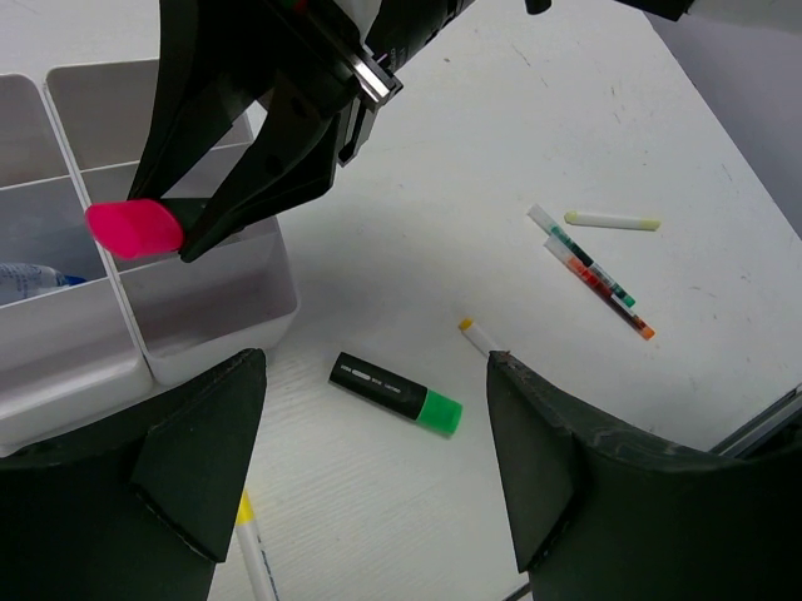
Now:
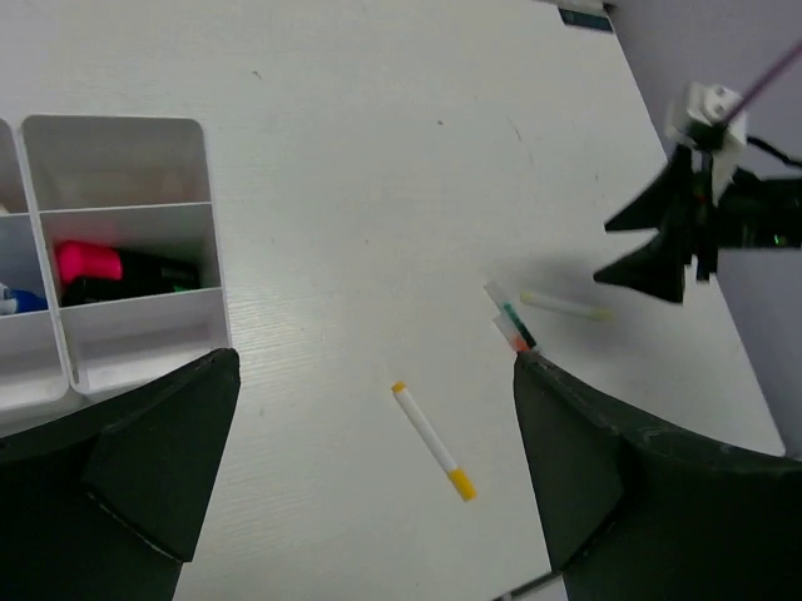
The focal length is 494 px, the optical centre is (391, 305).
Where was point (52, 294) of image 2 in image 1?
[108, 259]
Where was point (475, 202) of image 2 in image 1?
[499, 131]
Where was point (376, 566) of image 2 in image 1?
[483, 507]
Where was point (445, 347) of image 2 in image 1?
[503, 278]
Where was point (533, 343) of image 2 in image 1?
[589, 262]
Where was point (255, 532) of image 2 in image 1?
[353, 491]
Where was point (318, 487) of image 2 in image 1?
[408, 436]
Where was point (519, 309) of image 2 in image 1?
[567, 230]
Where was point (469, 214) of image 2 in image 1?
[496, 144]
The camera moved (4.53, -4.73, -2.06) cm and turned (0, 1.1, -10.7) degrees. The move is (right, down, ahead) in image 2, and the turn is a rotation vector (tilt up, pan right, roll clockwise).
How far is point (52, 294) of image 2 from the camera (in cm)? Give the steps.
In image 1: (108, 259)
Lens distortion: small
Corrected for the turn = (108, 259) rotated by (0, -1.1, 10.7) degrees = (109, 205)
Parallax in y = 205 - 294 = -89 px
Pixels from centre = 205 - 305 = -100 px
Depth = (focal length · move down - pixels from centre · move ahead) / parallax = (494 · (-4.73) - (-100) · (-2.06)) / (-89) = (-2336.62 - 206) / (-89) = -2542.62 / (-89) = 28.6 cm
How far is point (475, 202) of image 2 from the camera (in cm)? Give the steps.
In image 1: (499, 131)
Lens distortion: small
Corrected for the turn = (499, 131) rotated by (0, -1.1, 10.7) degrees = (519, 154)
Parallax in y = 154 - 202 = -48 px
Pixels from centre = 154 - 305 = -151 px
Depth = (focal length · move down - pixels from centre · move ahead) / parallax = (494 · (-4.73) - (-151) · (-2.06)) / (-48) = (-2336.62 - 311.06) / (-48) = -2647.68 / (-48) = 55.2 cm
